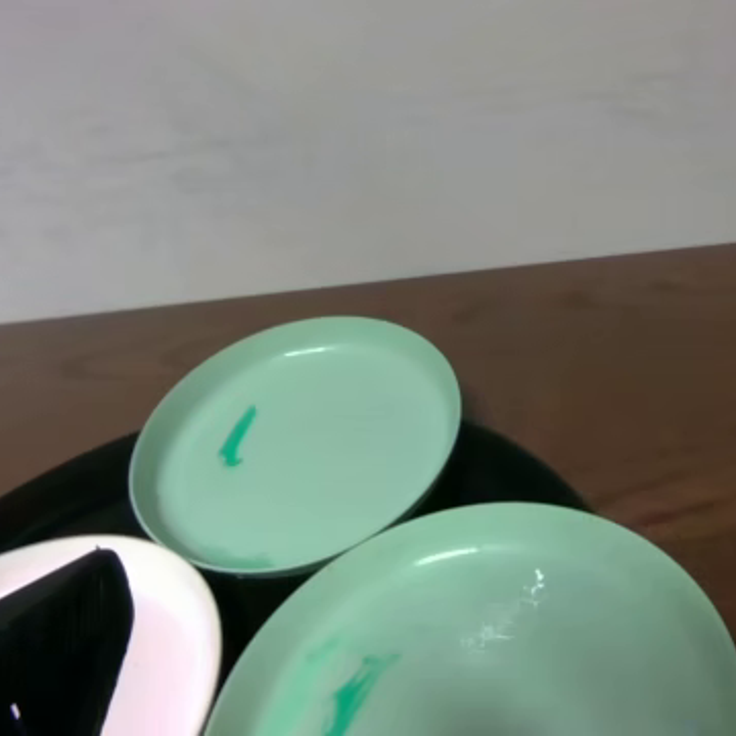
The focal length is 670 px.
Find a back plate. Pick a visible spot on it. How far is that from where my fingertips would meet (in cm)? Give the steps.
Where the fingertips would meet: at (444, 608), depth ≈ 9.5 cm
Back plate: at (299, 442), depth ≈ 38.7 cm
Forward = object depth − fingertip depth = 38.7 − 9.5 = 29.2 cm
Right of the fingertips ≈ -8.5 cm
Down from the fingertips ≈ 1.0 cm
Straight-line distance = √(forward² + right² + down²) = √(29.2² + (-8.5)² + 1.0²) = 30.4 cm
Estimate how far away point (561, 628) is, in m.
0.267
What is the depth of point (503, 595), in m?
0.282
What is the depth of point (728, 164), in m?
0.570
